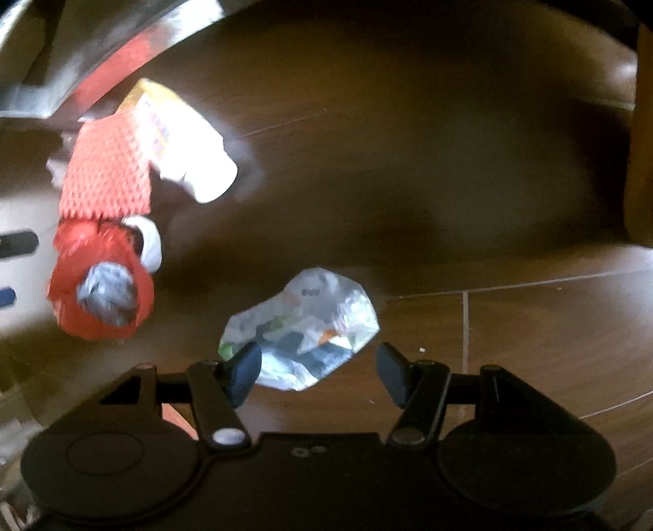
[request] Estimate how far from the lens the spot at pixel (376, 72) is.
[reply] Approx. 7.2 in
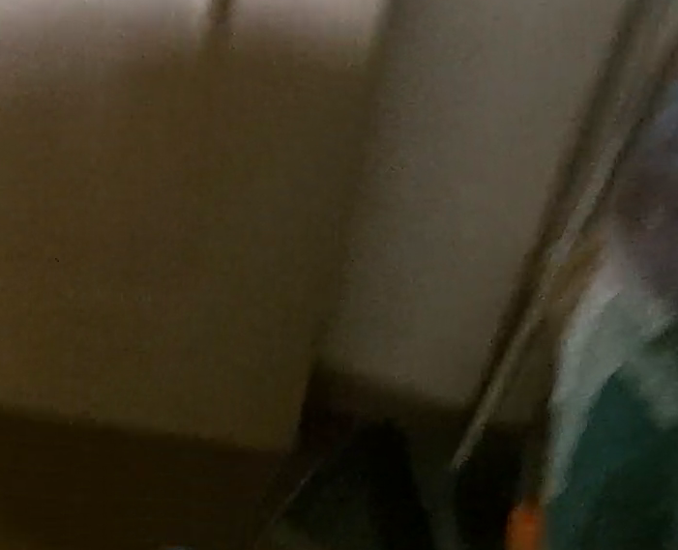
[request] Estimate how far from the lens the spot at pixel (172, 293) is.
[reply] Approx. 28.9 in
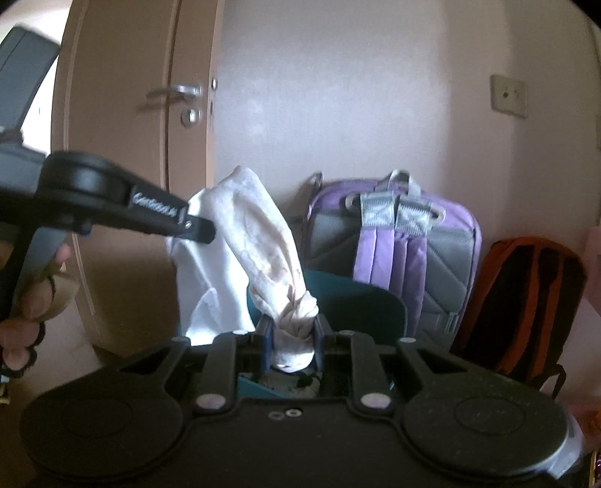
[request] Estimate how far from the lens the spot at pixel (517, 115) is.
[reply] Approx. 15.1 in
